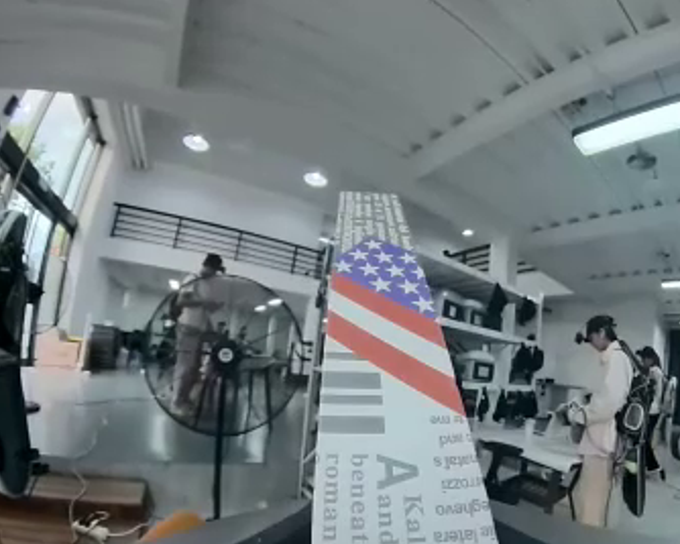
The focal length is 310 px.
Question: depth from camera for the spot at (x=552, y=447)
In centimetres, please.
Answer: 150.8 cm

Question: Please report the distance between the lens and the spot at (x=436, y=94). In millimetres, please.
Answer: 1998 mm

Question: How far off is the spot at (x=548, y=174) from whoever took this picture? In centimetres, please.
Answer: 240.1 cm

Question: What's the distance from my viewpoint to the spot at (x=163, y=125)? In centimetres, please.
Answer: 602.9 cm

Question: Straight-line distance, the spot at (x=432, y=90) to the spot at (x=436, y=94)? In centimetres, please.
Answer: 4.5 cm

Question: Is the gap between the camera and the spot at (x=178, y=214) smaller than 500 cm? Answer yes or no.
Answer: no

